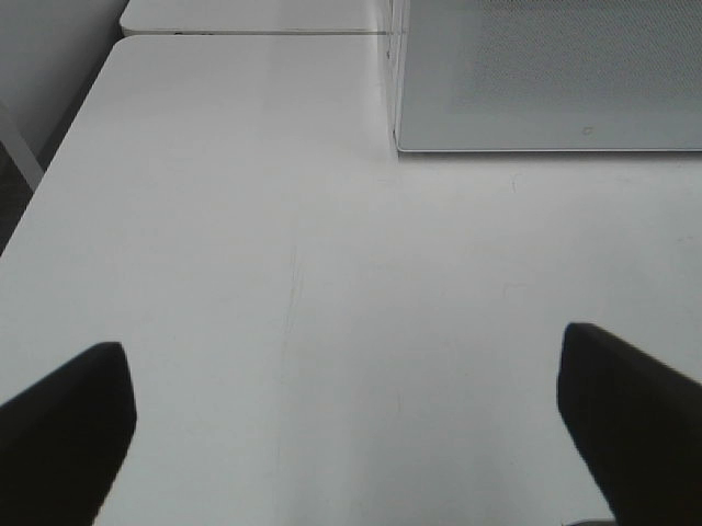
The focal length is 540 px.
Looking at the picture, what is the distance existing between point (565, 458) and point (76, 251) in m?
0.414

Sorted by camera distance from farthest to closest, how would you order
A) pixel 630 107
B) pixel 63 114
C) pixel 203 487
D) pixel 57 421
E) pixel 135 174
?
pixel 63 114 → pixel 135 174 → pixel 630 107 → pixel 203 487 → pixel 57 421

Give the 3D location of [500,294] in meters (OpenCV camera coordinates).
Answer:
(0.121, 0.044, 0.432)

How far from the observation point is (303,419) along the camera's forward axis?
369 mm

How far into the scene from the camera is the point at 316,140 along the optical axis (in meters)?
0.561

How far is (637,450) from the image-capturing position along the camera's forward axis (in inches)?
3.72

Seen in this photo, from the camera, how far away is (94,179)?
0.529 meters

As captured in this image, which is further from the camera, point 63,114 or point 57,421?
point 63,114

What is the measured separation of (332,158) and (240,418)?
0.272 meters

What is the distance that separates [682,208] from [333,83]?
1.234ft

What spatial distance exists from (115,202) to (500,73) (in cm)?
36.4

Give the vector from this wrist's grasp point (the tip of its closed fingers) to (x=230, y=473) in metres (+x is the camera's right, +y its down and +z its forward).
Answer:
(-0.075, 0.118, 0.227)

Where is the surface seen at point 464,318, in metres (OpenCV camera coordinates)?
(0.089, 0.061, 0.419)

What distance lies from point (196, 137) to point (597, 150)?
1.314ft

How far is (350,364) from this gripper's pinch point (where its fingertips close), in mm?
281

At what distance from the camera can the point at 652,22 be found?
1.396 ft

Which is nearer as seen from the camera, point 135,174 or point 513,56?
point 513,56

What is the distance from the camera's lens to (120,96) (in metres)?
0.617

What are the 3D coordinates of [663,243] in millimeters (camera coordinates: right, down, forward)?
(266, 4, 462)

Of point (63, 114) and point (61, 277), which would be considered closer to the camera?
point (61, 277)

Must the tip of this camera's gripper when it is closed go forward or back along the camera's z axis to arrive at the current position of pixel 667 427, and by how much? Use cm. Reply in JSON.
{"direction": "back", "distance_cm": 3.5}

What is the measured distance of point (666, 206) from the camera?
0.489 m

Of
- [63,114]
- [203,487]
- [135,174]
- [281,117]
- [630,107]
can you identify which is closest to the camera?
[203,487]

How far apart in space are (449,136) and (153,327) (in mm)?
307

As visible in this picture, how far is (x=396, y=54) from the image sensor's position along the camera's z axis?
0.490 m

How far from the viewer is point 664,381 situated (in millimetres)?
92

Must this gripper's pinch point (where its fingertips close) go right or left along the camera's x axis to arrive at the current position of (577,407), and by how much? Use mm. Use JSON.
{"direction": "right", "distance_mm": 48}
